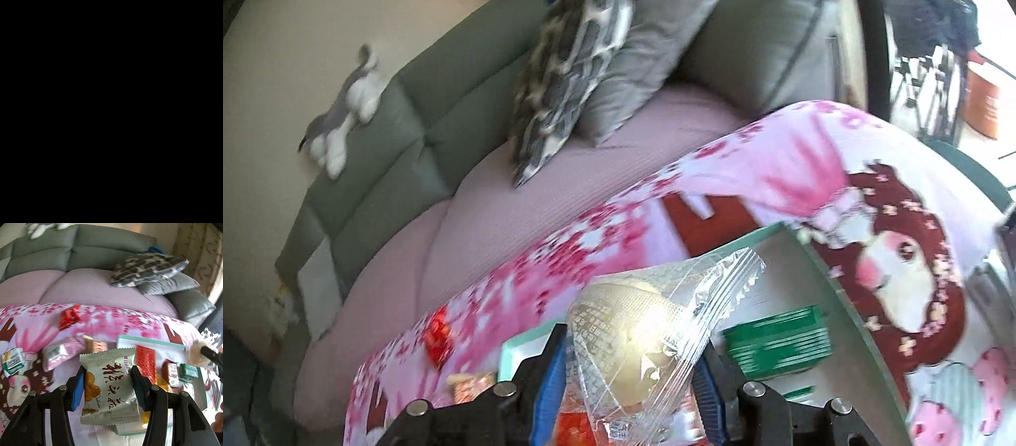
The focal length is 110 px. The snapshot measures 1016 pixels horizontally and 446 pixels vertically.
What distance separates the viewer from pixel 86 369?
10.3 cm

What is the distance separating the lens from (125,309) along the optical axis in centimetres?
40.1

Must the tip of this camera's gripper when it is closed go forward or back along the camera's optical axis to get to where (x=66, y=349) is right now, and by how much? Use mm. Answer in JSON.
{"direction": "forward", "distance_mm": 74}

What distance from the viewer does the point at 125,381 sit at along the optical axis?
9.8cm

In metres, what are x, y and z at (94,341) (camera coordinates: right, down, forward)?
(-0.036, 0.016, 0.220)

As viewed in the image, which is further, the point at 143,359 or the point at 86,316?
the point at 86,316

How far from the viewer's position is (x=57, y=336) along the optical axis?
25.7 cm

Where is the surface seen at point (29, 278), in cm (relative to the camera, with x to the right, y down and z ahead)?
(-57.9, -41.4, 50.2)

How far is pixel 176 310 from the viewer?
0.526 m

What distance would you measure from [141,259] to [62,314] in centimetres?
48.0

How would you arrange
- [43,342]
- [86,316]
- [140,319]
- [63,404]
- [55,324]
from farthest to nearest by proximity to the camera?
[140,319] > [86,316] > [55,324] > [43,342] > [63,404]

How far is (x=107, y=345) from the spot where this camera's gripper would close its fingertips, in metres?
0.144

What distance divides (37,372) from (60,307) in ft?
0.767

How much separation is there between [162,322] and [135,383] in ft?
1.212

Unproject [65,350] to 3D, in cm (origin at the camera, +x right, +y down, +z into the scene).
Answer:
(-9.5, 3.3, 20.0)

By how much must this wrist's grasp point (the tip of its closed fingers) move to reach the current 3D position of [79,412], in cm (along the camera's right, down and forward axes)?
(-5.5, 10.7, 2.7)

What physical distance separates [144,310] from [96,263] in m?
0.618

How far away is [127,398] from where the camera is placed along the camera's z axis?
91mm

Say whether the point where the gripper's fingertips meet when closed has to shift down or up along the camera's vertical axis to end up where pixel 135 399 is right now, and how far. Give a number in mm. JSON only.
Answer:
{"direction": "down", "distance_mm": 23}

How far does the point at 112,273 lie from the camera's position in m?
0.641

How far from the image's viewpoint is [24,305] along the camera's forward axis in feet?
1.020

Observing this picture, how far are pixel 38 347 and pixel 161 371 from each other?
32.7cm

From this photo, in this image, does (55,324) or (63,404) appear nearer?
(63,404)

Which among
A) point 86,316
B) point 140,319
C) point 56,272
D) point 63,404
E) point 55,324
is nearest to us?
point 63,404

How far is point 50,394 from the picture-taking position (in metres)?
0.065

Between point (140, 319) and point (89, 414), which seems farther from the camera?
point (140, 319)

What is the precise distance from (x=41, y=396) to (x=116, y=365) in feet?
0.257
